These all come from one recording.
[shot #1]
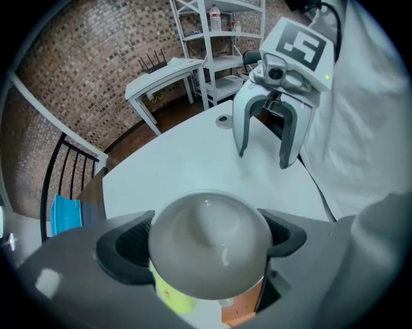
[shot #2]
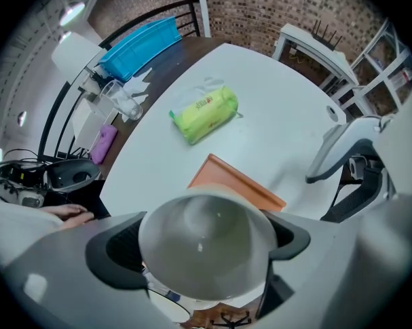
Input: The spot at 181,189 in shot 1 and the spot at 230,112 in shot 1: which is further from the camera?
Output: The spot at 230,112 in shot 1
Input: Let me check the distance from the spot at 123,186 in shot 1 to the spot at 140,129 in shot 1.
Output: Approx. 1696 mm
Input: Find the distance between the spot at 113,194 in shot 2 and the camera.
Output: Approx. 258 mm
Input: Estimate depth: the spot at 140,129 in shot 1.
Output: Approx. 1516 mm
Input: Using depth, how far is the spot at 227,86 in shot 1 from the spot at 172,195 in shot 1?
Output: Approx. 1841 mm
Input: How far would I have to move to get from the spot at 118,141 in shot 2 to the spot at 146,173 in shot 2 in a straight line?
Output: Approx. 182 mm
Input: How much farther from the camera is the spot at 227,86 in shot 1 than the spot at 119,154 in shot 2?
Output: 1099 mm
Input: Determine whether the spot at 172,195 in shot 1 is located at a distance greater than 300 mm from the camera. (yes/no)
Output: No
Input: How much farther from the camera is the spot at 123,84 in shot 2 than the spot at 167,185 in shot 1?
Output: 84 mm
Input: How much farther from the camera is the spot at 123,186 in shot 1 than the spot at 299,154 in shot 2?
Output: 60 mm
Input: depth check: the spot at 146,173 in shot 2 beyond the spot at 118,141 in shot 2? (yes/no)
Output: No
